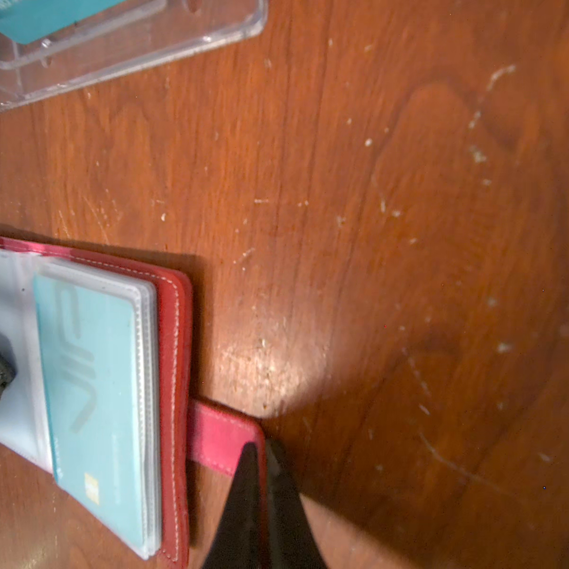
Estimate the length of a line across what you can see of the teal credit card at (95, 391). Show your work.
Real size ≈ 8.4 cm
Opposite edges: (84, 288), (110, 529)
Size in the image = √((110 - 84)² + (529 - 288)²) = 242 px
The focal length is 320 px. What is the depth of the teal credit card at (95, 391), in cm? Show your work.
Depth = focal length × real size / size in the image = 320 × 8.4 / 242 = 11.1 cm
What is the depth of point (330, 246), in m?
0.078
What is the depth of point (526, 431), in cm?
6.6
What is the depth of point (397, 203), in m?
0.070
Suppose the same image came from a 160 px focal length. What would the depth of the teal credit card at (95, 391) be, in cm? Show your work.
Depth = focal length × real size / size in the image = 160 × 8.4 / 242 = 5.6 cm
